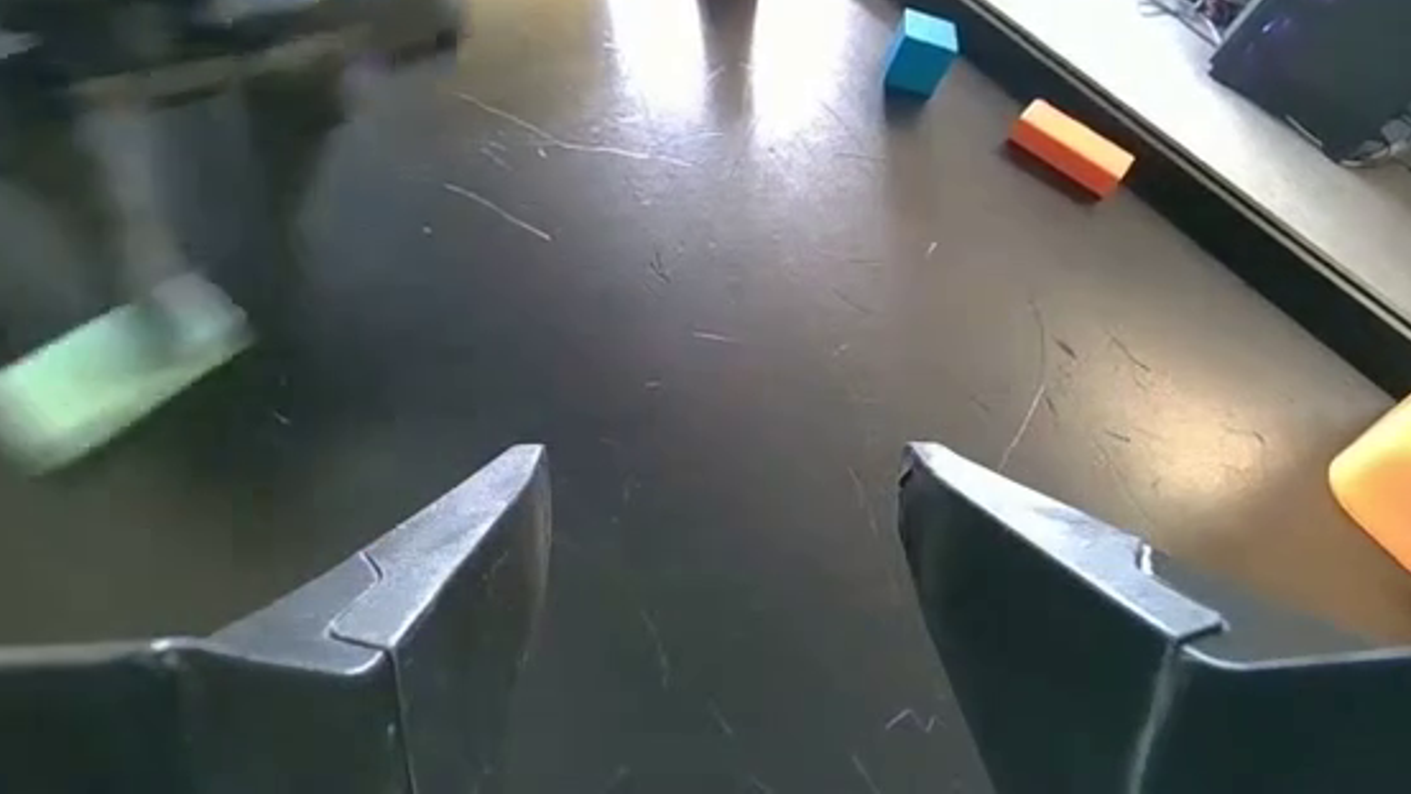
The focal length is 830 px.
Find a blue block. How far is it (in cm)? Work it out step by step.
Location: (927, 42)
Edges: (911, 92), (935, 20)
Apparent size = sqrt((935 - 911)^2 + (92 - 20)^2) = 76 px
True size: about 3.9 cm
Depth = focal length * true size / apparent size = 830 * 3.9 / 76 = 42.6 cm
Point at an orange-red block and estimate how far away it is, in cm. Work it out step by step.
Location: (1052, 134)
Edges: (1022, 117), (1121, 179)
Apparent size = sqrt((1121 - 1022)^2 + (179 - 117)^2) = 117 px
True size: about 6.0 cm
Depth = focal length * true size / apparent size = 830 * 6.0 / 117 = 42.6 cm
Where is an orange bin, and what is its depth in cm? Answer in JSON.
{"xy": [1391, 473], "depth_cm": 31.8}
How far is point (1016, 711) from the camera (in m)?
0.079
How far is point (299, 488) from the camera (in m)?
0.254
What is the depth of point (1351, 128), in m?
2.388
